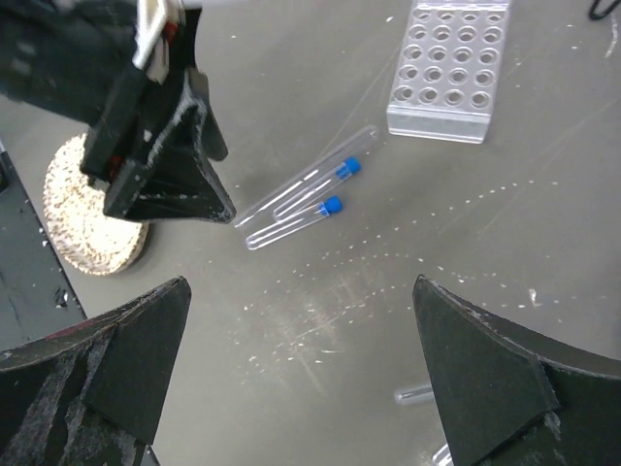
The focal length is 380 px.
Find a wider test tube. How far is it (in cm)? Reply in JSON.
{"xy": [365, 140], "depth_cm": 33.0}
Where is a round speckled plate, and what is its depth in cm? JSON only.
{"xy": [100, 245], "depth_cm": 36.9}
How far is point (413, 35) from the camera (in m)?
0.309
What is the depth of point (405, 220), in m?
0.305
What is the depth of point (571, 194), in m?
0.278
